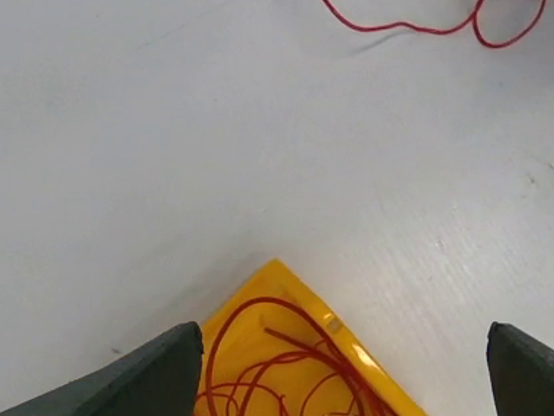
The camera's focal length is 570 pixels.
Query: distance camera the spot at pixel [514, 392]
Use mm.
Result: 119 mm
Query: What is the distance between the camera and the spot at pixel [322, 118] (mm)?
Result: 394 mm
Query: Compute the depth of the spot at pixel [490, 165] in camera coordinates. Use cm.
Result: 38.0 cm
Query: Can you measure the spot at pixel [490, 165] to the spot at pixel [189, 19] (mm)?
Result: 227 mm
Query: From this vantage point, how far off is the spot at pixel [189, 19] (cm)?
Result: 41.2 cm
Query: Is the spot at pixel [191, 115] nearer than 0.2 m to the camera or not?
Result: No
